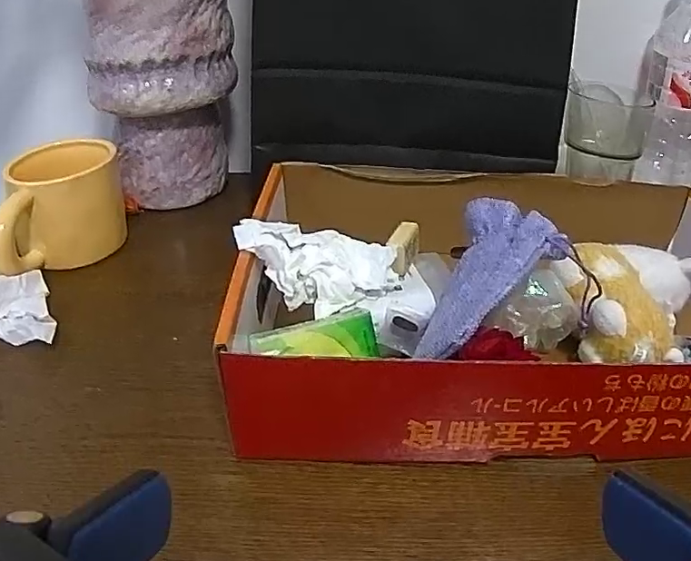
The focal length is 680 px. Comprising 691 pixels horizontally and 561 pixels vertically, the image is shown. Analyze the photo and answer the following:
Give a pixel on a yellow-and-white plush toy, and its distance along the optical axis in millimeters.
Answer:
(628, 296), 375 millimeters

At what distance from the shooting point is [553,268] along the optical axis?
381mm

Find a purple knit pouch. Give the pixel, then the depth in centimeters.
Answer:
(488, 273), 32.2 centimeters

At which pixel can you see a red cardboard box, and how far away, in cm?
[519, 418], 31.6 cm

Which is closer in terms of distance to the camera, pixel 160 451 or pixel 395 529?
pixel 395 529

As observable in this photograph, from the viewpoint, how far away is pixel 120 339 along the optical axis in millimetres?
430

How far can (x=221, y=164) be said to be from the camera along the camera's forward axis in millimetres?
611

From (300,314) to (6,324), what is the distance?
201 millimetres

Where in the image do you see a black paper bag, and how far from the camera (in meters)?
[419,1], 0.492 meters

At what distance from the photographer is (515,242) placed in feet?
1.17

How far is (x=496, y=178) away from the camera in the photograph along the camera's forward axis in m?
0.49

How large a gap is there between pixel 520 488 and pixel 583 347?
107 millimetres

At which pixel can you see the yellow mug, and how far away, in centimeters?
(61,205), 47.7 centimeters

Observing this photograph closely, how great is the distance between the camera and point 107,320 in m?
0.45

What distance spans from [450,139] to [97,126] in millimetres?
373

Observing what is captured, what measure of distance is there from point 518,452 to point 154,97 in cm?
38.9

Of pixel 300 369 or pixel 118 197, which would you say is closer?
pixel 300 369

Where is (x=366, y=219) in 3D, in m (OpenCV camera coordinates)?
(0.016, -0.046, 0.513)

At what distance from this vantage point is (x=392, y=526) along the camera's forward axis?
0.30m

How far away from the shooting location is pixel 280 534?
30.1 centimetres

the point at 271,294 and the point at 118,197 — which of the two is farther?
the point at 118,197

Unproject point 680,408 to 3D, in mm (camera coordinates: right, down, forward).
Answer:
(170, 65, 312)
